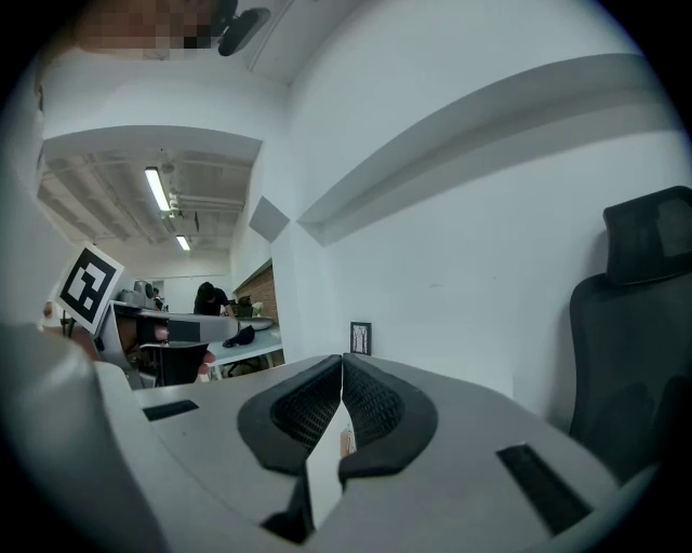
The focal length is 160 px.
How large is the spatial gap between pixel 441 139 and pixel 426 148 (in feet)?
0.191

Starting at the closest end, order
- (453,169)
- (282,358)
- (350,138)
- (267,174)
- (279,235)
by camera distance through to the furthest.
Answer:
(453,169) < (350,138) < (267,174) < (279,235) < (282,358)

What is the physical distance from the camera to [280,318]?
3.457ft

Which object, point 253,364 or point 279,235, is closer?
point 279,235

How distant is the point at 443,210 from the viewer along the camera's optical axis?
46.0 centimetres

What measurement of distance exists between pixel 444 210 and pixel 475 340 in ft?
1.371

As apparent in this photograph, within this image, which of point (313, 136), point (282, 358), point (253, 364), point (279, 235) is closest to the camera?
point (313, 136)

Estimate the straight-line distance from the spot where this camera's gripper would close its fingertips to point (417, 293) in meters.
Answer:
0.512

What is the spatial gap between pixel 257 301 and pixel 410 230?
2447 mm

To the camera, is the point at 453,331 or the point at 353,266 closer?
the point at 453,331

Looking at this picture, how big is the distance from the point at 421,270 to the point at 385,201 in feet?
1.029

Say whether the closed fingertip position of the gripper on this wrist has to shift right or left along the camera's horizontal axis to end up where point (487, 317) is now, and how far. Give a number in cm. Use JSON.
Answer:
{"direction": "right", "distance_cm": 41.8}

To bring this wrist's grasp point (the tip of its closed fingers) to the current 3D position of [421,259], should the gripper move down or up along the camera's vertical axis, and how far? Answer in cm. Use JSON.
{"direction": "up", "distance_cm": 10.1}

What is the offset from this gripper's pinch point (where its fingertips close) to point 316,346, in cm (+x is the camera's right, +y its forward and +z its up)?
(-14.0, 71.2, -33.2)

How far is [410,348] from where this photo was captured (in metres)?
0.562

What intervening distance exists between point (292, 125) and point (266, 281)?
1670mm

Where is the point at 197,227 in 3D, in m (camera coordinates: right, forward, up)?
(-3.260, 2.849, 1.031)

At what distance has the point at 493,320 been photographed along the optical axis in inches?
14.18

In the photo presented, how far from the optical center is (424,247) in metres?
0.519

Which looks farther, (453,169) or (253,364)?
(253,364)

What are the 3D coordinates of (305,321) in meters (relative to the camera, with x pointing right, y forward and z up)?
(-0.198, 0.811, -0.246)

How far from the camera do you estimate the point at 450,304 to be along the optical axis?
18.06 inches

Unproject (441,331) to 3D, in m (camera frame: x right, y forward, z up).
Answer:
(0.321, 0.477, -0.190)

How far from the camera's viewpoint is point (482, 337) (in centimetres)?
37.9

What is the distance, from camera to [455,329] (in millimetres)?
443

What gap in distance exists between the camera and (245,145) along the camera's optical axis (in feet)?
2.881

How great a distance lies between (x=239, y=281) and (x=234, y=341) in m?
2.481
